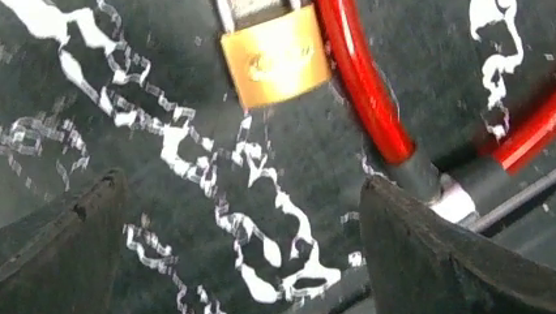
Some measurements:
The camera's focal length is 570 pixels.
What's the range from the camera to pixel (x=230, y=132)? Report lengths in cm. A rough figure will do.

23 cm, roughly.

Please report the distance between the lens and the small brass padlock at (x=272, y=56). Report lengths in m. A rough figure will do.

Close to 0.21 m.

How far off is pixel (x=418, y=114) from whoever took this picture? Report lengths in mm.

It's 251 mm away.

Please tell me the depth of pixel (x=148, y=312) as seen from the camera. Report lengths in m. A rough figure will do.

Approximately 0.26 m.

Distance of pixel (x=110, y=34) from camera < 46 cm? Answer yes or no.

Yes.

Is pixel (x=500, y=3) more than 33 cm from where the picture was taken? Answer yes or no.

No.

